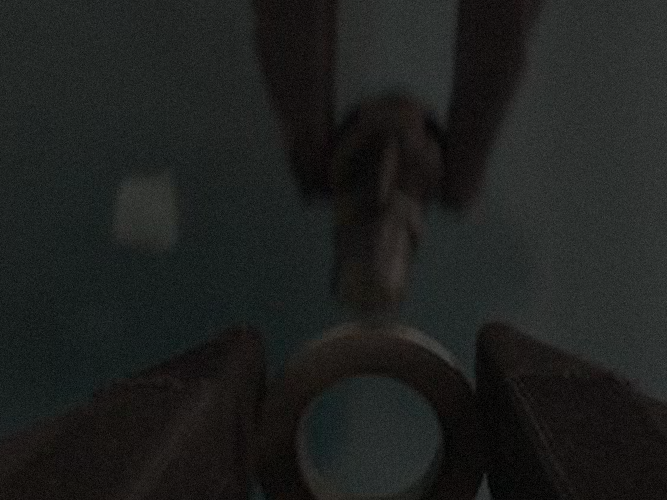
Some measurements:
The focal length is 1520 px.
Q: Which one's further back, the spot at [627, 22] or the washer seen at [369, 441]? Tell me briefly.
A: The spot at [627, 22] is farther.
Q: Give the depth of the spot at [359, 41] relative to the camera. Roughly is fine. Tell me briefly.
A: It's roughly 34 centimetres from the lens.
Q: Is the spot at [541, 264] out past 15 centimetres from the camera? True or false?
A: true
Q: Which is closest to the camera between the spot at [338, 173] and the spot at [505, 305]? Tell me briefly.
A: Pretty sure it's the spot at [338, 173].
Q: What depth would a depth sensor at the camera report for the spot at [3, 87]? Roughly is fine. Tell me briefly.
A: 31 centimetres, roughly.
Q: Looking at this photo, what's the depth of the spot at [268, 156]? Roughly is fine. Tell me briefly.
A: About 31 centimetres from the camera.
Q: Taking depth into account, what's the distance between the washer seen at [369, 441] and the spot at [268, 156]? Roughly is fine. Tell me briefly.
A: 7 centimetres
